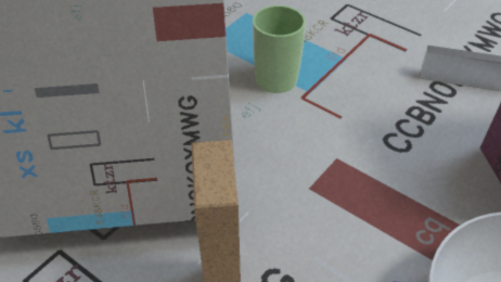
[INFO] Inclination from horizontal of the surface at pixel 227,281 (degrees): 90 deg
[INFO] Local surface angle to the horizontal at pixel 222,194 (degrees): 0 deg
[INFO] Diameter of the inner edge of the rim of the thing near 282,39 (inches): 1.2 inches
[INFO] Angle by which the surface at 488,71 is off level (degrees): 90 deg
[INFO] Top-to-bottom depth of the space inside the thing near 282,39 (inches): 1.8 inches
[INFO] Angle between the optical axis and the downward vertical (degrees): 44 deg
